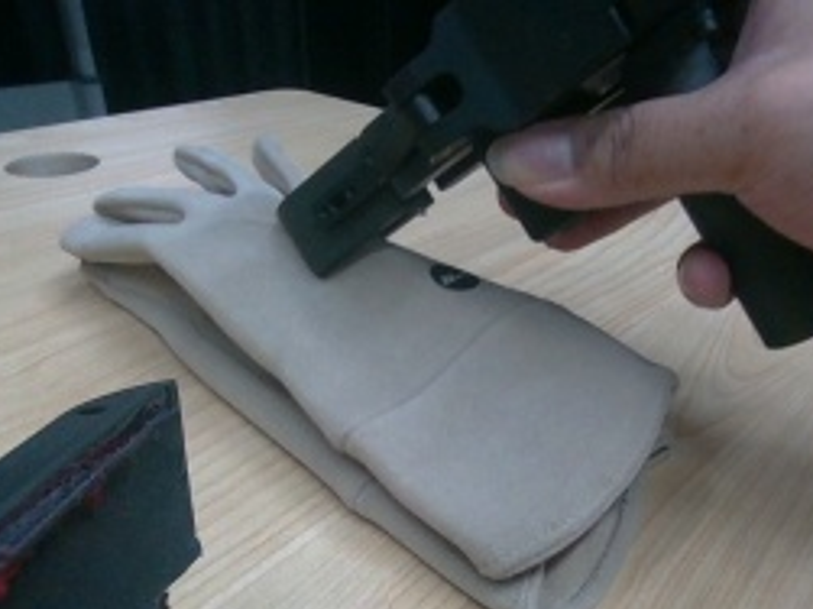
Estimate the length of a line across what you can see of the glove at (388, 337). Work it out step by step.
Real size ≈ 6.8 cm
Opposite edges: (302, 458), (439, 266)
Size in the image = √((439 − 302)² + (458 − 266)²) = 236 px
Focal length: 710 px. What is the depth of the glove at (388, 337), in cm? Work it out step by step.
Depth = focal length × real size ÷ size in the image = 710 × 6.8 ÷ 236 = 20.5 cm
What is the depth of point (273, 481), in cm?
19.5
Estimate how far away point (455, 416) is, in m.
0.185
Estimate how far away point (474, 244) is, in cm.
34.3
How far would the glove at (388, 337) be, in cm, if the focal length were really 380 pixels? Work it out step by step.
Depth = focal length × real size ÷ size in the image = 380 × 6.8 ÷ 236 = 10.9 cm
